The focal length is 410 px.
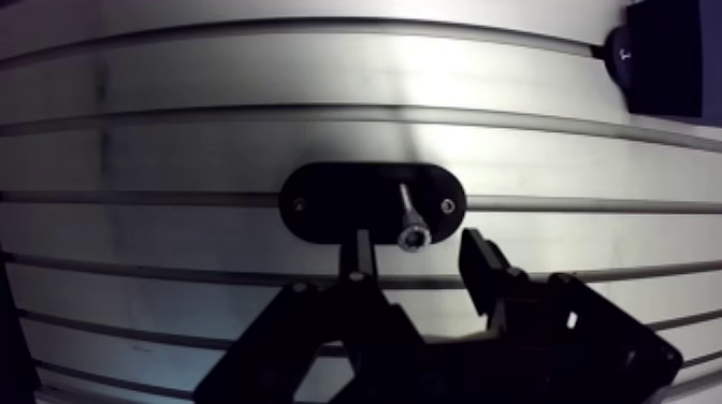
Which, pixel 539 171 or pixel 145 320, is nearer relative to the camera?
pixel 539 171

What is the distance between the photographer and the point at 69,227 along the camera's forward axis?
9.47 inches

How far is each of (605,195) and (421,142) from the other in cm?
13.1

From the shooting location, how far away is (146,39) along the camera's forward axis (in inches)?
8.59

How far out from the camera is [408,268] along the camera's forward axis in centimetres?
24.4

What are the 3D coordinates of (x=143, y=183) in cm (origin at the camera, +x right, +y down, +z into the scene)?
(-12.5, -1.4, 23.3)

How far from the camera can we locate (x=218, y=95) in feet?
0.73

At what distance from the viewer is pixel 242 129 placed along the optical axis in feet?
0.74

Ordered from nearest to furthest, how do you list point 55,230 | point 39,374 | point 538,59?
point 538,59, point 55,230, point 39,374

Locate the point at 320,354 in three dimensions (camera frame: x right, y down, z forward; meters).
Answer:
(-0.016, 0.098, 0.261)

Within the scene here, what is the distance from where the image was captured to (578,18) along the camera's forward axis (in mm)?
208

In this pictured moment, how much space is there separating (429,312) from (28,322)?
320 millimetres

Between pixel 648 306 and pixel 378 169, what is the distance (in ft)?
0.79

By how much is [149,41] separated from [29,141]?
0.12 m

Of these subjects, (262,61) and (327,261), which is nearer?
(262,61)

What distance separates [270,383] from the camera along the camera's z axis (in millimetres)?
92

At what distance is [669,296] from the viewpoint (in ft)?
0.82

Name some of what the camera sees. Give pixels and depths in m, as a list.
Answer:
- plain matt black plate (321, 204): 0.221 m
- bright silver bolt (410, 226): 0.191 m
- slotted table (215, 140): 0.228 m
